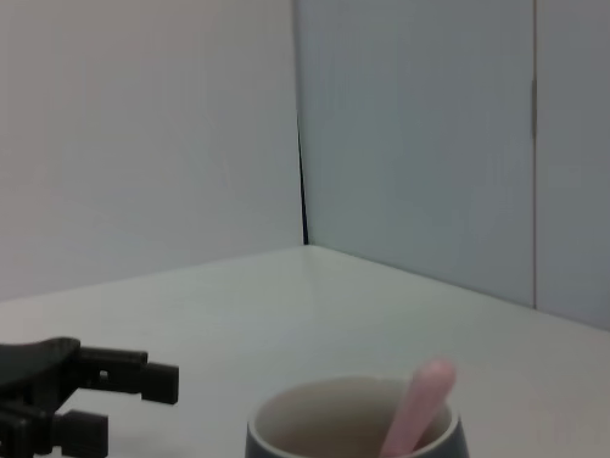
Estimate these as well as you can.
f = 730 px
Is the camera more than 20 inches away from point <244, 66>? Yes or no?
yes
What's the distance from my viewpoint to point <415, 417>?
11.1 inches
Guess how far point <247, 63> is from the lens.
35.9 inches
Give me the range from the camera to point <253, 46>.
35.9 inches
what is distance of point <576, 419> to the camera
17.9 inches
